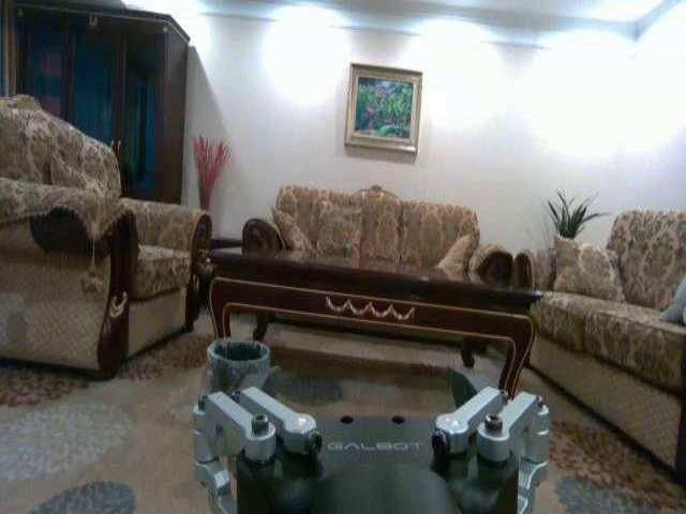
From this vantage point, how far off is the bin located at (238, 365)? Tell me briefly.

It's about 1.23 m away.

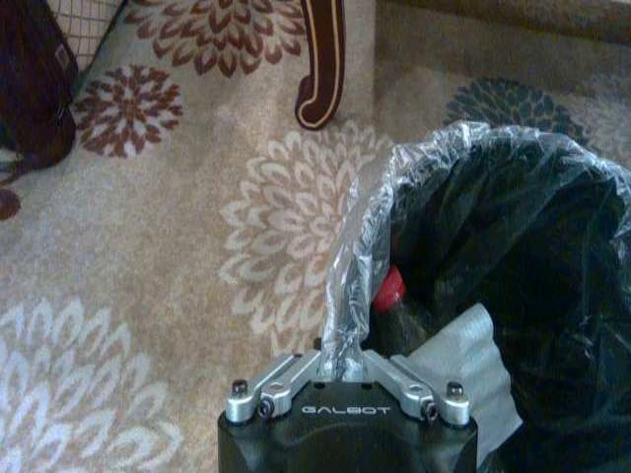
From this vantage point, how far off is the spot at (480, 329)? Tell me briefly.

It's about 0.26 m away.

